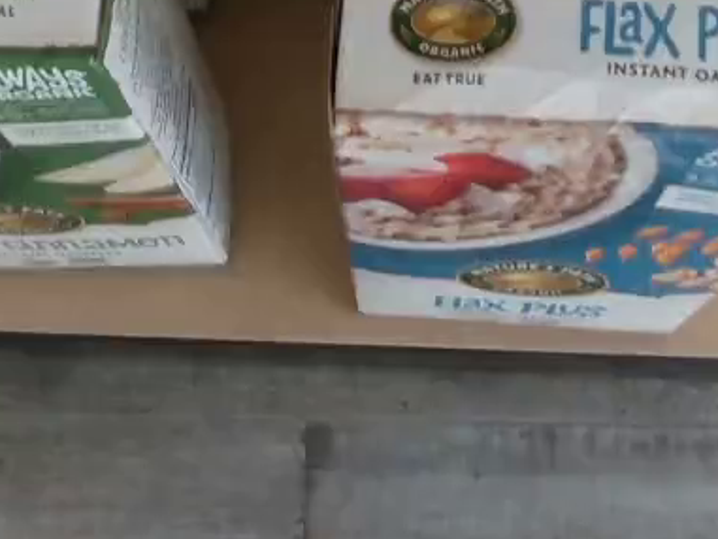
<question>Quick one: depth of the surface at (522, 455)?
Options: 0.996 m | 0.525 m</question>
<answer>0.525 m</answer>
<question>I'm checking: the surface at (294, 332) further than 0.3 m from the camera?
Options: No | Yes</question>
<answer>Yes</answer>
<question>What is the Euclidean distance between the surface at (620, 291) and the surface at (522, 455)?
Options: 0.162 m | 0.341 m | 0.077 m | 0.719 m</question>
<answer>0.162 m</answer>
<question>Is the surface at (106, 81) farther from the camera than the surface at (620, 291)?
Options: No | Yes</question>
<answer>No</answer>
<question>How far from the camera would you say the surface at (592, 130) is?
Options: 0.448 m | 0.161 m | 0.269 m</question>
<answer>0.269 m</answer>
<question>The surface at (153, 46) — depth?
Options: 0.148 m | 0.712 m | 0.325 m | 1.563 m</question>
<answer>0.325 m</answer>
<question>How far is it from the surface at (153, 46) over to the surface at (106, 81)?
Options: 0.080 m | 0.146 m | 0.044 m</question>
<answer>0.044 m</answer>
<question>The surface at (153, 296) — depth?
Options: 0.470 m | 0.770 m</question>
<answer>0.470 m</answer>
